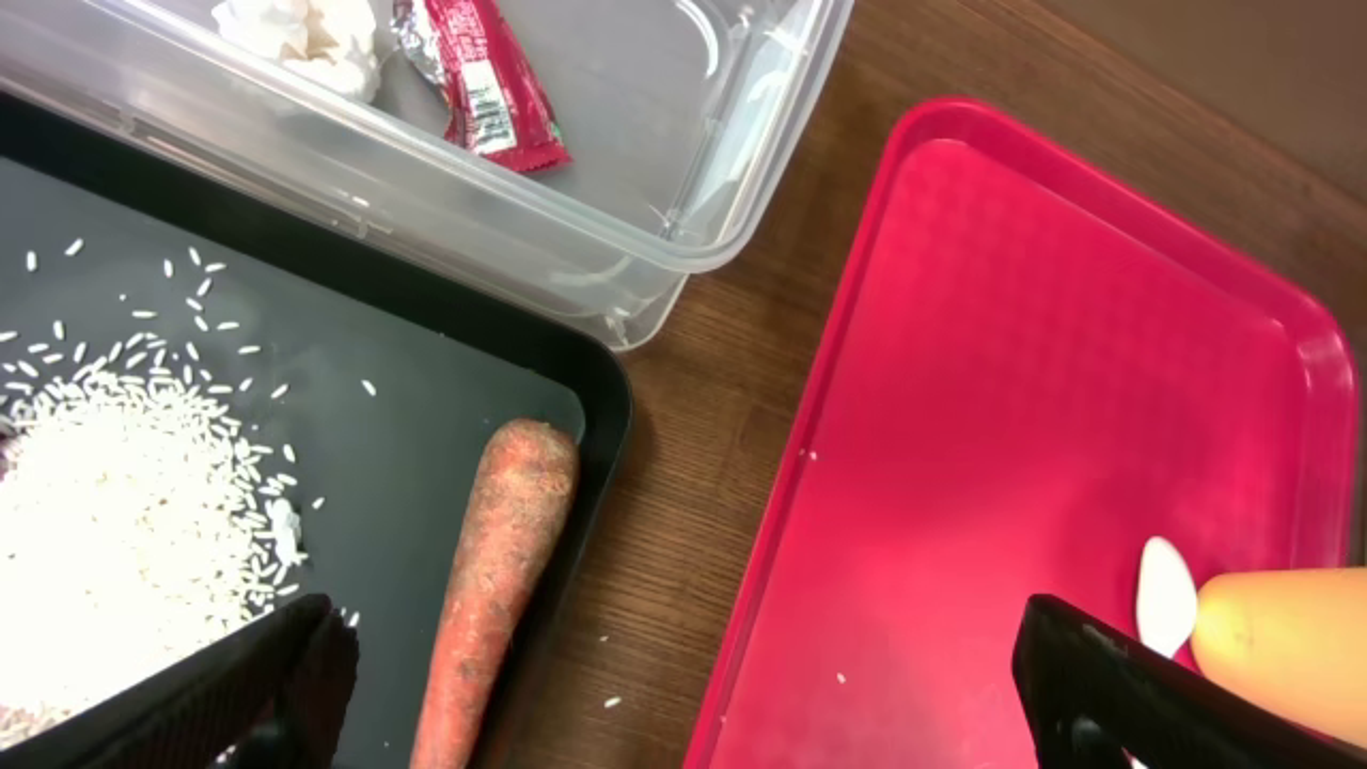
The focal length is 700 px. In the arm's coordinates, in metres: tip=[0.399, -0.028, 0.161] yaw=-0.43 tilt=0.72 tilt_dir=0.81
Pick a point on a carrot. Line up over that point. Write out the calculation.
Carrot: pixel (496, 577)
Where the gripper would land: (557, 574)
Offset right in the picture ≈ -0.022 m
Offset up in the picture ≈ -0.001 m
Picture right, in the arm's axes = (cos(yaw), sin(yaw)) = (cos(-0.43), sin(-0.43)) = (0.909, -0.417)
Picture up, in the arm's axes = (-sin(yaw), cos(yaw)) = (0.417, 0.909)
Move = offset right · picture right + offset up · picture up = -0.022 · (0.909, -0.417) + (-0.001) · (0.417, 0.909) = (-0.020, 0.008) m
New position = tip + move = (0.399, -0.028) + (-0.020, 0.008) = (0.379, -0.020) m
Distance to move = √((-0.020)² + 0.008²) = 0.022 m
Lined up already (within 0.02 m)? 0.022 ≥ 0.02, so no
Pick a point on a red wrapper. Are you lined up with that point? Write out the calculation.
Red wrapper: pixel (481, 86)
Where the gripper would land: (557, 574)
Offset right in the picture ≈ -0.039 m
Offset up in the picture ≈ 0.183 m
Picture right, in the arm's axes = (cos(yaw), sin(yaw)) = (cos(-0.43), sin(-0.43)) = (0.909, -0.417)
Picture up, in the arm's axes = (-sin(yaw), cos(yaw)) = (0.417, 0.909)
Move = offset right · picture right + offset up · picture up = -0.039 · (0.909, -0.417) + 0.183 · (0.417, 0.909) = (0.041, 0.183) m
New position = tip + move = (0.399, -0.028) + (0.041, 0.183) = (0.440, 0.155) m
Distance to move = √(0.041² + 0.183²) = 0.188 m
Lined up (within 0.02 m)? 0.188 ≥ 0.02, so no
